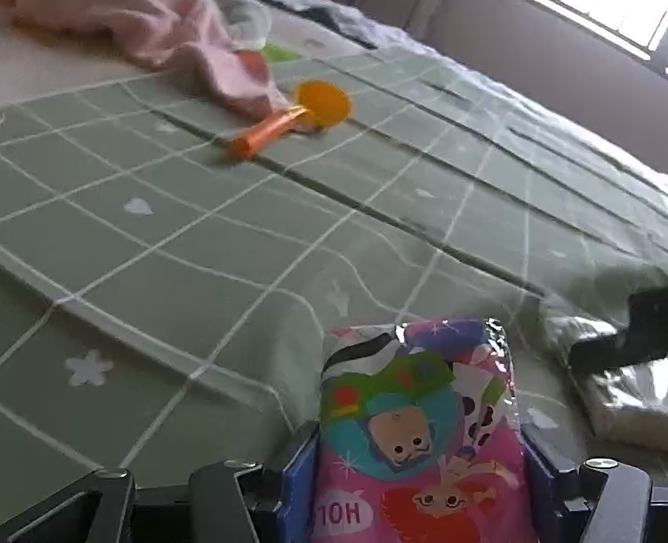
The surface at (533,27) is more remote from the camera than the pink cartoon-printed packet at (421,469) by 75.3 in.
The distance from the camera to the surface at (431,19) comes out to 83.3 in.
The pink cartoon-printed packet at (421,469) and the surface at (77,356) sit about 4.2 in from each other.
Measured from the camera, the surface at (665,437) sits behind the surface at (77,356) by 3.2 in.
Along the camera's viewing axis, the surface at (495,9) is 80.7 in out.
